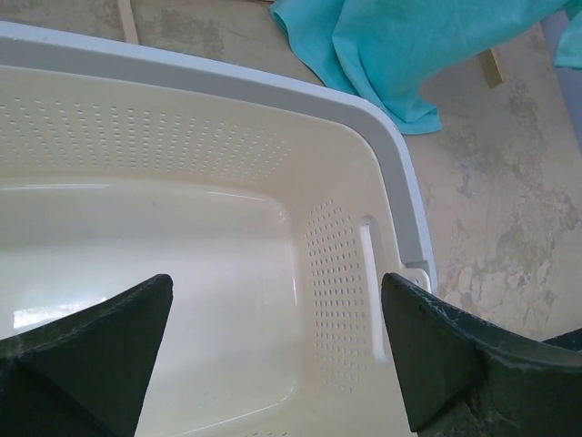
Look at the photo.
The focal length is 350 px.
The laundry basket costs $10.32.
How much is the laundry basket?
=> The laundry basket costs $10.32.
Length of the straight line joining the surface at (305, 281) and the cream basket at (273, 82) in cm? Just the number.
=> 22.8
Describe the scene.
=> A gripper with two dark fingers is held over an empty cream plastic basket with perforated sides and a grey rim. A teal cloth lies beyond the basket, above a mottled beige-grey floor.
i need the depth for the surface at (525, 281)
Give it in cm. Just the number.
=> 55.8
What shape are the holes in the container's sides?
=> Small and round
Depth reading at the cream basket at (273, 82) in cm? Just the number.
=> 21.8
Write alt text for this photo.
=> An empty cream plastic basket with a grey rim, seen from above between two dark gripper fingers, with a teal cloth nearby.
